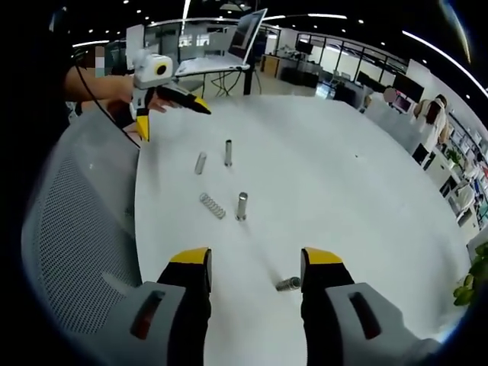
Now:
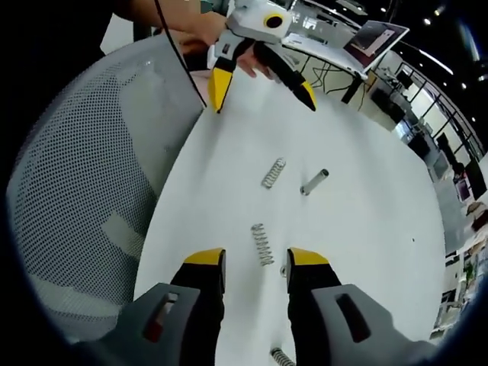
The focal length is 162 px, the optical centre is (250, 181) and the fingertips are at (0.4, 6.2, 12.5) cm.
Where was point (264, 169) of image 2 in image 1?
[193, 165]
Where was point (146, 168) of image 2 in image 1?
[117, 213]
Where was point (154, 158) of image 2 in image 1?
[120, 203]
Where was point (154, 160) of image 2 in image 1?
[120, 205]
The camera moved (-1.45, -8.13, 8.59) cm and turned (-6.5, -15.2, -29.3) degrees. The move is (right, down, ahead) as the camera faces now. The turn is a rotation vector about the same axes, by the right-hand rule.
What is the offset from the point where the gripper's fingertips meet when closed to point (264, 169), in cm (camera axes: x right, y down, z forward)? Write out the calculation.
Same point in image 1: (193, 165)
Lens distortion: too large to triangulate
Estimated depth ≈ 24.1 cm
Right of the camera = (x − centre x) × depth ÷ focal length = (264 − 250) × 24.1 ÷ 162 = 2.1 cm
Down from the camera = (y − centre y) × depth ÷ focal length = (169 − 181) × 24.1 ÷ 162 = -1.8 cm
Offset = (right, down, depth) − fingertips = (2.1, -1.8, 24.1) − (0.4, 6.2, 12.5) = (1.7, -8.0, 11.6) cm
Between the fingers? no
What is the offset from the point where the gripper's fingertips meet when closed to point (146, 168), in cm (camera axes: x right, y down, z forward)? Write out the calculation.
Same point in image 1: (117, 213)
Lens distortion: too large to triangulate
Estimated depth ≈ 19.0 cm
Right of the camera ≈ -14.4 cm
Down from the camera ≈ -1.8 cm
Offset = (right, down, depth) − fingertips = (-14.4, -1.8, 19.0) − (0.4, 6.2, 12.5) = (-14.8, -8.0, 6.5) cm
Between the fingers? no
